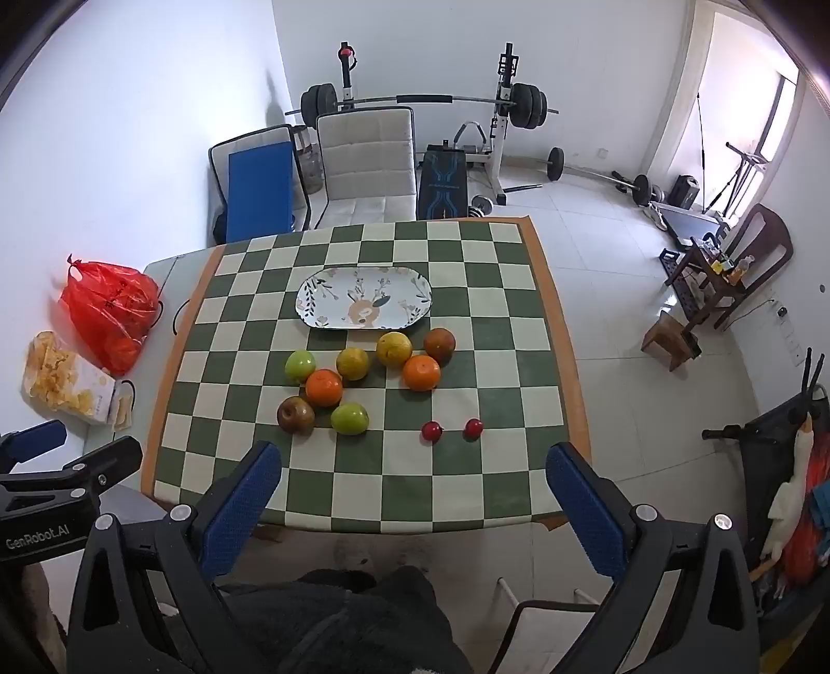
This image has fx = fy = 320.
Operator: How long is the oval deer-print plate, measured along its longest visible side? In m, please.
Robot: Around 0.273 metres
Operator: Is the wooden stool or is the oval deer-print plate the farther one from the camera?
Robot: The wooden stool
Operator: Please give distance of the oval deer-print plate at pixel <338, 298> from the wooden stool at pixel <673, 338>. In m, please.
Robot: Around 1.530 metres
